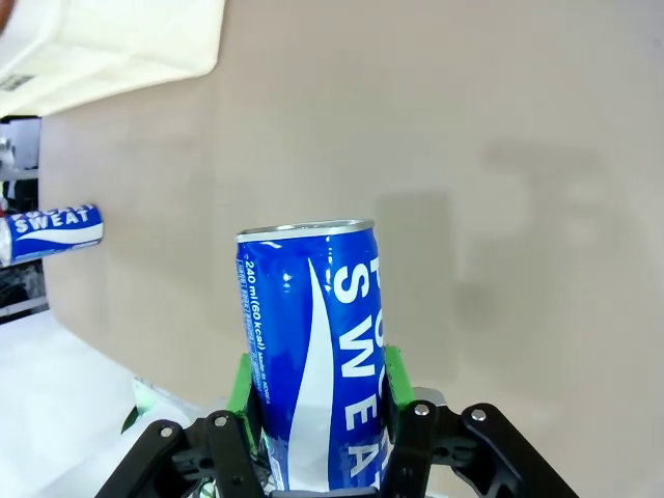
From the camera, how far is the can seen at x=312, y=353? Somewhere near 11.4 cm.
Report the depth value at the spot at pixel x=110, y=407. Close to 146.6 cm.
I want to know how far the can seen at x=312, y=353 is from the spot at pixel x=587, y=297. 20.5 cm or so.
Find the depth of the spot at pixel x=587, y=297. Estimated at 21.1 cm.
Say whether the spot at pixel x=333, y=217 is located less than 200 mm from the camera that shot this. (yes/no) no
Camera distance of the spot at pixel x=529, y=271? It's roughly 22.6 cm from the lens.
